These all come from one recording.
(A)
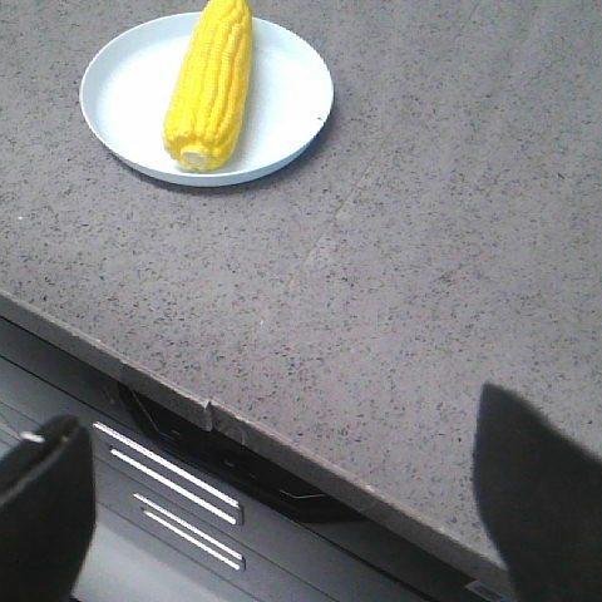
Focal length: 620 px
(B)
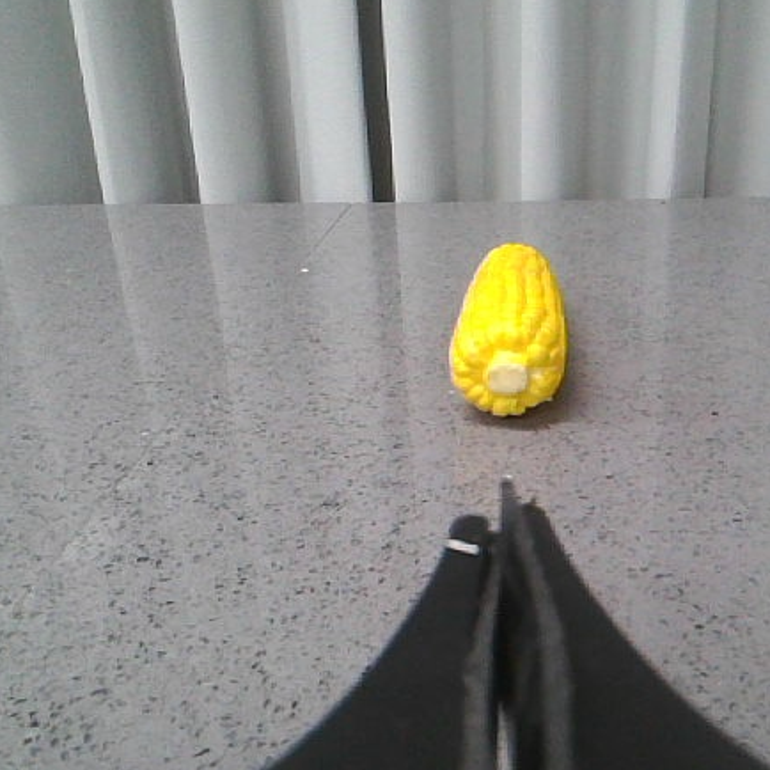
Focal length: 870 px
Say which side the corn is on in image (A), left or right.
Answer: left
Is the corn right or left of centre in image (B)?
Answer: right
